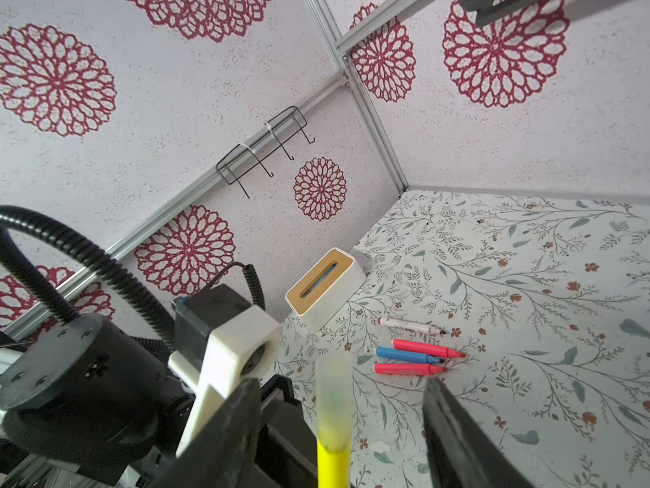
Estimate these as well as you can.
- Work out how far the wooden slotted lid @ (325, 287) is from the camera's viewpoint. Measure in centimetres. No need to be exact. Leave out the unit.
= 62
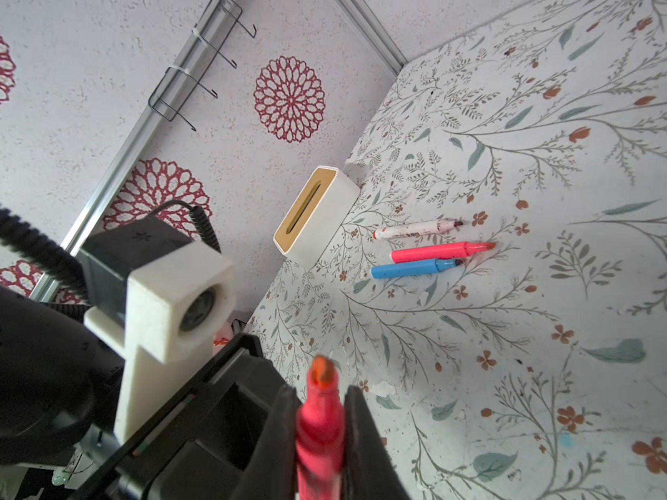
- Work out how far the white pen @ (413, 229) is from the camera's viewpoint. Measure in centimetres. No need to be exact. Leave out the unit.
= 35
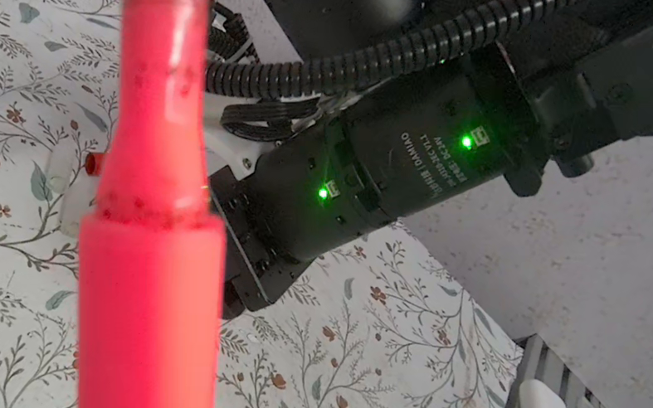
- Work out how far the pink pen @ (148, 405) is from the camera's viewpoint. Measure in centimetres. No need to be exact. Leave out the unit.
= 5
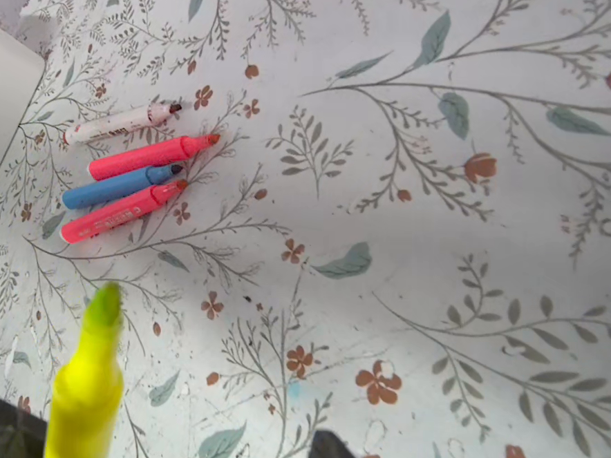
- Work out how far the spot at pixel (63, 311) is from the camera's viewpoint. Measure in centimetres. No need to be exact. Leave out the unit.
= 32
